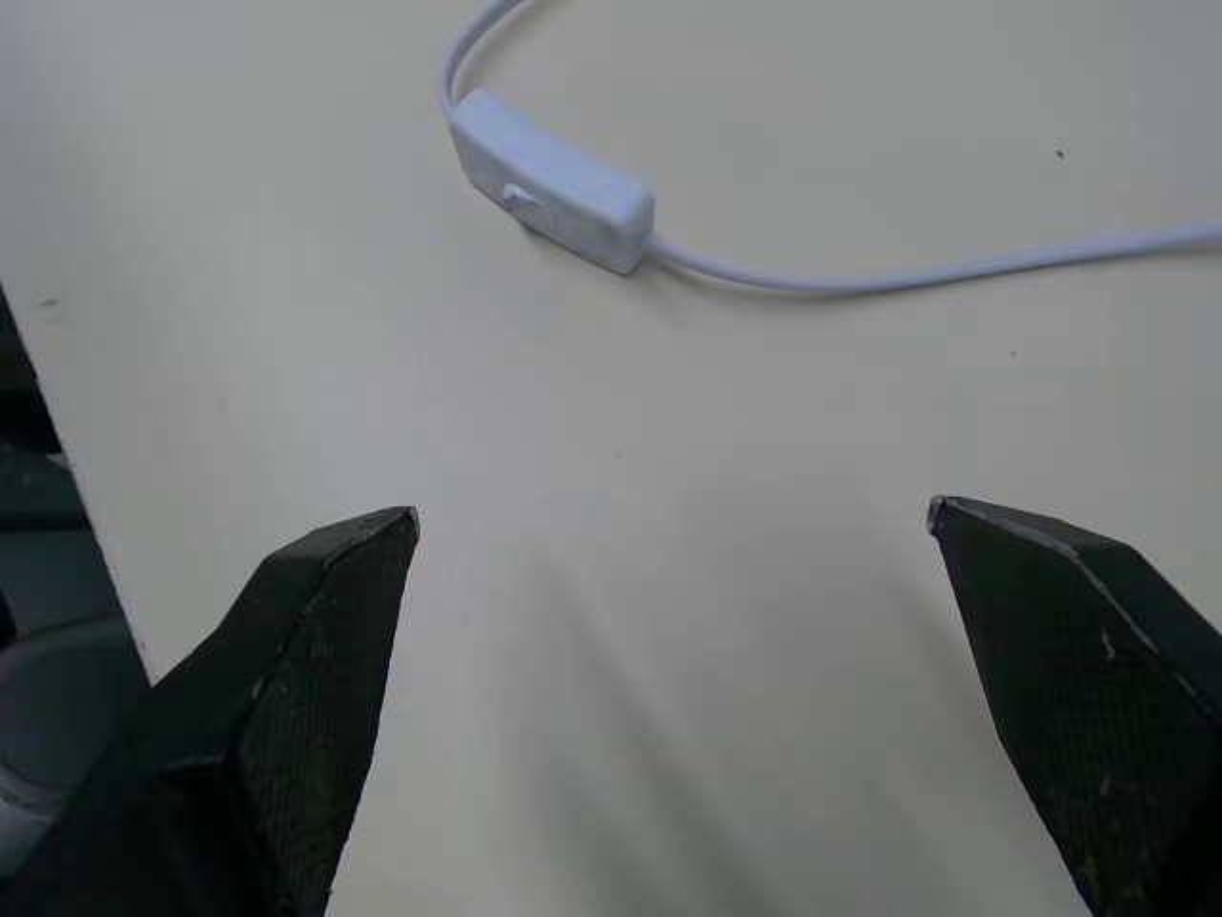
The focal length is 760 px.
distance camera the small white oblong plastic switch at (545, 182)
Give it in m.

I'd estimate 0.179m.

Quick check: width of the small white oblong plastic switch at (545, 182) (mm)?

It's about 23mm across.

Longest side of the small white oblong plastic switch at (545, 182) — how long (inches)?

It comes to about 2.3in.

